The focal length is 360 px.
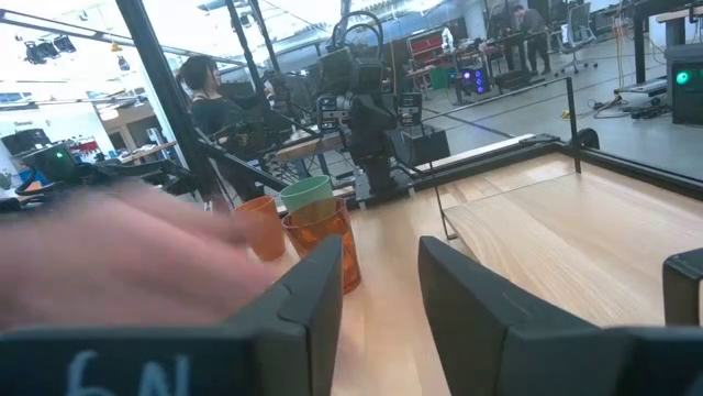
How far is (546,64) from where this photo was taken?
4888 mm

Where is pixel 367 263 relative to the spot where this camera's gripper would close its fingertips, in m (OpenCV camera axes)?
(0.014, 0.078, 0.422)

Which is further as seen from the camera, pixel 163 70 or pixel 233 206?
pixel 233 206

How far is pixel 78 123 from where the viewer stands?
4282 mm

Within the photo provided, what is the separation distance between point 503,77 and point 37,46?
581.6cm

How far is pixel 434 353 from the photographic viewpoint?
330 millimetres

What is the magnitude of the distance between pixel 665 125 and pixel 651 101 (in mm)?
739

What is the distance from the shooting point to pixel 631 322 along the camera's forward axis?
248 millimetres

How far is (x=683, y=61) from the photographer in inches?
121.88

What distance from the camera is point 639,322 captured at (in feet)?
0.806

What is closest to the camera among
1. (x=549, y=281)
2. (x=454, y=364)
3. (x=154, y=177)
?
(x=454, y=364)

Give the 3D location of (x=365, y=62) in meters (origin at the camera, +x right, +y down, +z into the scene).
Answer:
(0.024, -0.227, 0.596)

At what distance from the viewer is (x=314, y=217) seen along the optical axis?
494 mm

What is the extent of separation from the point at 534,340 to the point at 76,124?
545.2 centimetres

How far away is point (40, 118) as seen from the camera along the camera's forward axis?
13.325ft

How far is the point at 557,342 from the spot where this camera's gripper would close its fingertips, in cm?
6.3

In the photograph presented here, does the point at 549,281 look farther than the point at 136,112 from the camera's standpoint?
No

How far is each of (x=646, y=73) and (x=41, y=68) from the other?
7.044 metres

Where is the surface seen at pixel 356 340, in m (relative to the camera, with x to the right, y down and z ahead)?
(0.006, 0.152, 0.381)

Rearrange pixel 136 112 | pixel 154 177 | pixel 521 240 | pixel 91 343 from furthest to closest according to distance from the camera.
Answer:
pixel 136 112 > pixel 154 177 > pixel 521 240 > pixel 91 343

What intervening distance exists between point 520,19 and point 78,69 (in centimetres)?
567.6

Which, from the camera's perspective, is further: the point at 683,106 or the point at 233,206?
the point at 683,106

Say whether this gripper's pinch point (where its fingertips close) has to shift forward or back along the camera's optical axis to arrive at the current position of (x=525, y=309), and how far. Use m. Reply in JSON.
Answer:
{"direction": "back", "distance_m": 0.044}

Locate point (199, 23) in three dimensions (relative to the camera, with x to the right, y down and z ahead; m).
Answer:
(-1.549, -1.785, 3.626)

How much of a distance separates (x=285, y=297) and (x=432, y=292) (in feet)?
0.138

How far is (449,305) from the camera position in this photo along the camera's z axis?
0.270 ft

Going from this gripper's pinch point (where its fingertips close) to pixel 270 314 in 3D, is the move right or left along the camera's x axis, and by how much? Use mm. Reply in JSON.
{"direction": "left", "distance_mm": 25}
